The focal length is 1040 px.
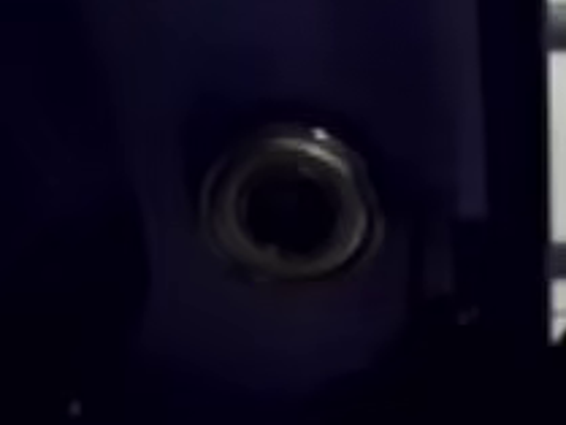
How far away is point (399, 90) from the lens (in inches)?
7.14

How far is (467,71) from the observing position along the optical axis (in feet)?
0.582

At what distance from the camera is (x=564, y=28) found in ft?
0.591

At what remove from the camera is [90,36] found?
7.26 inches

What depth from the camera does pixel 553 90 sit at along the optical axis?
185 mm

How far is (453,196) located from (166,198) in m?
0.054

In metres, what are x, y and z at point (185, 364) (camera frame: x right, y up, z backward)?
(-0.020, -0.031, -0.213)

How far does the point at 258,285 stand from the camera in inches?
7.74

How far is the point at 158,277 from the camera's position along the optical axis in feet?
0.670

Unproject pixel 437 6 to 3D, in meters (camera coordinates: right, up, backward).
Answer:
(0.026, 0.035, -0.172)

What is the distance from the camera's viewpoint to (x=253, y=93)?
0.185 m

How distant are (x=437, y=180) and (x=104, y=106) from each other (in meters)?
0.063

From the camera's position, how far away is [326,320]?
0.202 m

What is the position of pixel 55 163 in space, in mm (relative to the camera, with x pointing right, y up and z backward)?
(-44, 9, -198)
